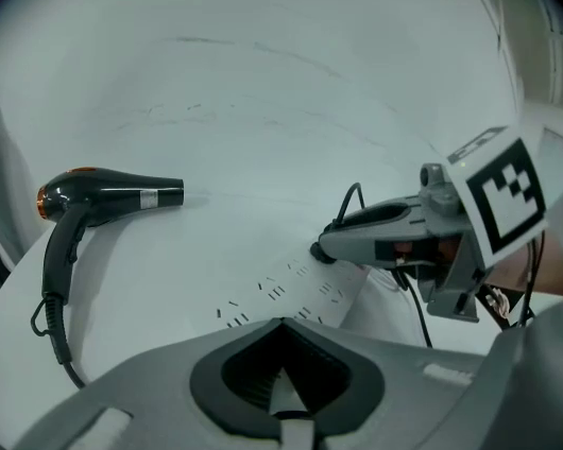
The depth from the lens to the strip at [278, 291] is 138 millimetres.
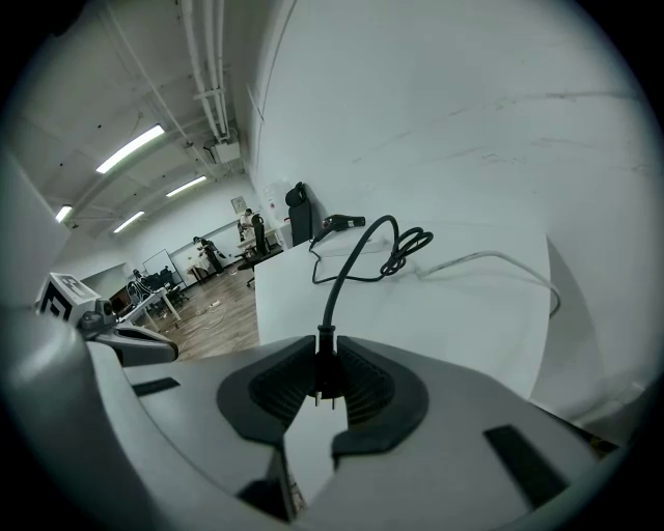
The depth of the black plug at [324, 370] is 102 millimetres.
